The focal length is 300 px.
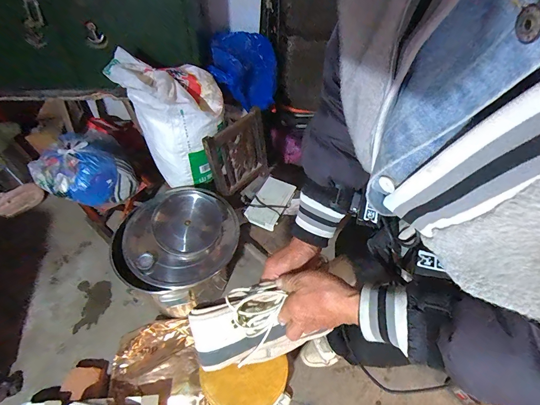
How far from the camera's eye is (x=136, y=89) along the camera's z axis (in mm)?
911

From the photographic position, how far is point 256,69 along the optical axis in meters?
1.265

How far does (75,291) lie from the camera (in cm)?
121.7

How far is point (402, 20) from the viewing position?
0.637ft

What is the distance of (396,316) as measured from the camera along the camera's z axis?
1.043 ft

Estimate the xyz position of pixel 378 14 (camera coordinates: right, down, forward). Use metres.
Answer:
(0.079, -0.138, 0.218)

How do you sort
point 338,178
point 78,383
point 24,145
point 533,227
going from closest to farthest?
point 533,227 → point 338,178 → point 78,383 → point 24,145

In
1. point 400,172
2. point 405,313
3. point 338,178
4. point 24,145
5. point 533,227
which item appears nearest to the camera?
point 533,227

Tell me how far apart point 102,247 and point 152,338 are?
0.549 metres

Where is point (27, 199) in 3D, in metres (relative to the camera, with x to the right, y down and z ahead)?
(-1.179, -0.015, 1.444)

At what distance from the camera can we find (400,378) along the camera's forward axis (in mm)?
1041

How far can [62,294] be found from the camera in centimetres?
119.4

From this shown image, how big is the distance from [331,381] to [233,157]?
880mm

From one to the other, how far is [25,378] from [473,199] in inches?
55.38

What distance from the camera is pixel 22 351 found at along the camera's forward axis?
1.049m

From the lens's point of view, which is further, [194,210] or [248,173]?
[248,173]

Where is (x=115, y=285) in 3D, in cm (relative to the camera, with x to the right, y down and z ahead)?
(-65.4, 35.1, 125.6)

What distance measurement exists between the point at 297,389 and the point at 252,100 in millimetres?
1116

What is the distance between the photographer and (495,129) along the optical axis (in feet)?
0.470

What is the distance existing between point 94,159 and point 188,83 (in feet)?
1.384

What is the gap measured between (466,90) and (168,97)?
0.938 meters

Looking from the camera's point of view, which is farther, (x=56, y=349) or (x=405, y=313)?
(x=56, y=349)

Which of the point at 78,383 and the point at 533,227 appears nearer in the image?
the point at 533,227
